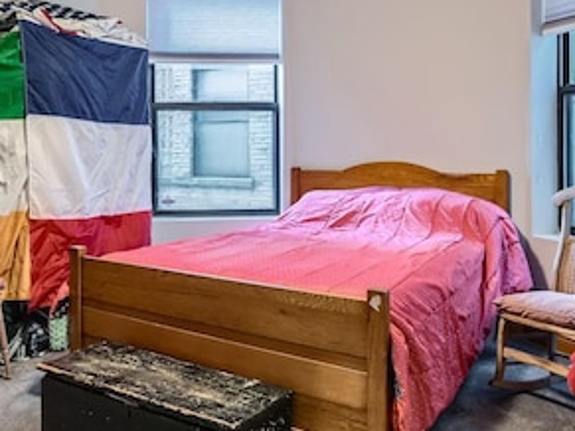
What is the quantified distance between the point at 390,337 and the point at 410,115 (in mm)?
2280

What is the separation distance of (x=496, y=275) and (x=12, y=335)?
2.56 metres

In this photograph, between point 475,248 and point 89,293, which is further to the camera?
point 475,248

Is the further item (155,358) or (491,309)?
(491,309)

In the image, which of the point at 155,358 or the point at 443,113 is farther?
the point at 443,113

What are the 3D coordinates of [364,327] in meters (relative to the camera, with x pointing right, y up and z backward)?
(0.22, -0.32, -1.75)

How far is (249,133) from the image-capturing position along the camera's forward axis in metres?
4.25

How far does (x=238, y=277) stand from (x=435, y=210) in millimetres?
1533

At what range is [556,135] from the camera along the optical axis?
3.42m

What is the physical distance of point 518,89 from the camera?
3.34 m

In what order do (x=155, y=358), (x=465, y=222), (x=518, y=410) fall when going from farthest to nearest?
(x=465, y=222), (x=518, y=410), (x=155, y=358)

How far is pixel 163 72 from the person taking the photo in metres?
4.09

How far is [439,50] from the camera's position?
3580 millimetres

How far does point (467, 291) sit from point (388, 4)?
2.09 metres

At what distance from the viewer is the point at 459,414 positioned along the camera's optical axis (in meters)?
2.56

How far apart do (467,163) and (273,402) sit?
2314mm

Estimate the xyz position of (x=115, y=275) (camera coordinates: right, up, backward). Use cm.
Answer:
(-71, -23, -229)

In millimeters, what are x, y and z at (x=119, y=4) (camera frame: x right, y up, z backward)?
(-1234, 1546, -3847)

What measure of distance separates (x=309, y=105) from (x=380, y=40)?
68cm

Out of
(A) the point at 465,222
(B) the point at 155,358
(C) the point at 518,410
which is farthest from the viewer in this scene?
(A) the point at 465,222

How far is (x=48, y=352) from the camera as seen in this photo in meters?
3.15

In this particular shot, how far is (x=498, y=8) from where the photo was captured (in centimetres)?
335

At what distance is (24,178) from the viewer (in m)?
2.91
